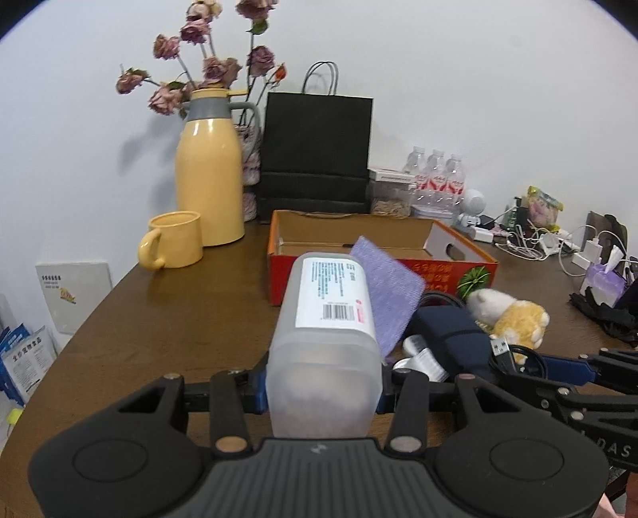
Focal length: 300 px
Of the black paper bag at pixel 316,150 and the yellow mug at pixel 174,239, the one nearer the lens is the yellow mug.
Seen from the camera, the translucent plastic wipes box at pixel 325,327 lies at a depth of 10 centimeters.
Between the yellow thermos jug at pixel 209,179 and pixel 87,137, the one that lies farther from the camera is pixel 87,137.
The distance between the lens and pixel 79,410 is 19 centimeters.
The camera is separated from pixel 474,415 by 7 centimeters.
